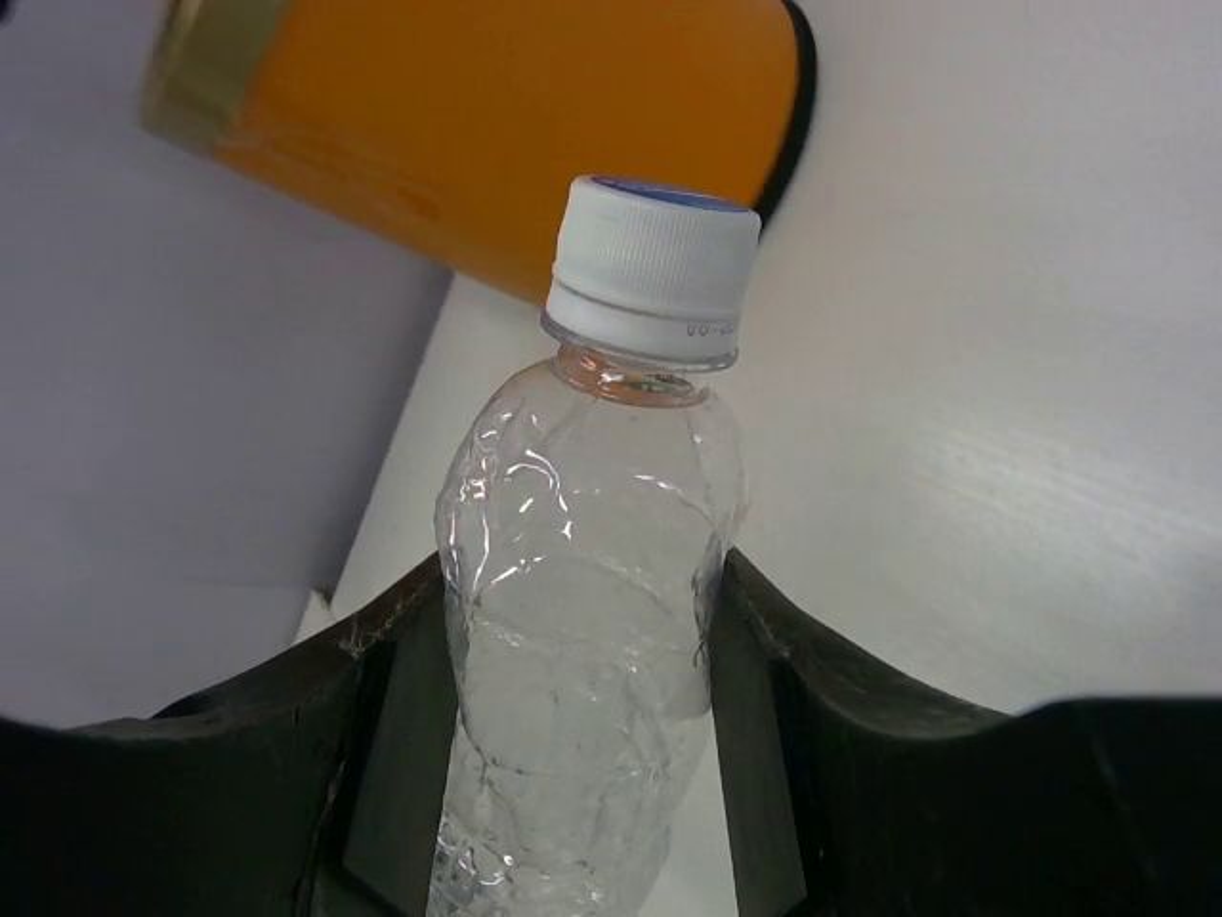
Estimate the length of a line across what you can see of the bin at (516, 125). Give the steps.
Actual span ≈ 28.1 cm
Edge pixels: (191, 150), (797, 150)
Span in pixels = 797 - 191 = 606 px
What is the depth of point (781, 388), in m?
0.37
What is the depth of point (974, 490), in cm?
28.3
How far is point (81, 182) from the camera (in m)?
0.53
